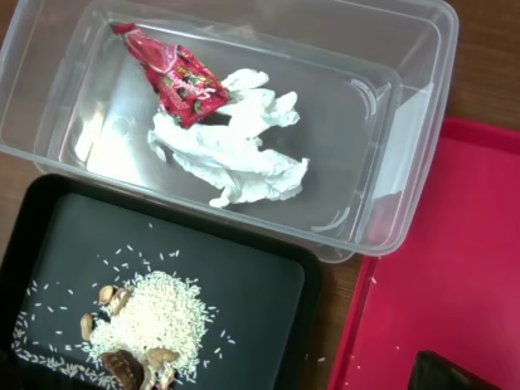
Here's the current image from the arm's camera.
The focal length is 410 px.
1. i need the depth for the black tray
Maybe 39.3 centimeters.
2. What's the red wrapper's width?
4.6 centimeters wide.
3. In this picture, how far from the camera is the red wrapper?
Roughly 36.2 centimeters.
